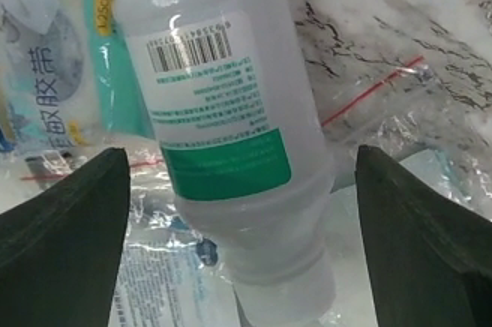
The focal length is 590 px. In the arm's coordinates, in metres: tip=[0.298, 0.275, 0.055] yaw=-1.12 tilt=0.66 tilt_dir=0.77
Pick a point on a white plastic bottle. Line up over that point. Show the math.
White plastic bottle: at (212, 39)
Spot straight below the gripper: (240, 159)
Gap right in the image ≈ -0.004 m
Gap up in the image ≈ 0.032 m
Image right, in the arm's axes = (cos(yaw), sin(yaw)) = (cos(-1.12), sin(-1.12)) = (0.436, -0.900)
Image up, in the arm's axes = (-sin(yaw), cos(yaw)) = (0.900, 0.436)
Move = gap right * image right + gap up * image up = -0.004 * (0.436, -0.900) + 0.032 * (0.900, 0.436) = (0.027, 0.018) m
Target = tip + move = (0.298, 0.275) + (0.027, 0.018) = (0.325, 0.293) m
Length of the move = sqrt(0.027^2 + 0.018^2) = 0.032 m
Lined up before moving (within 0.02 m)? 0.032 >= 0.02, so no
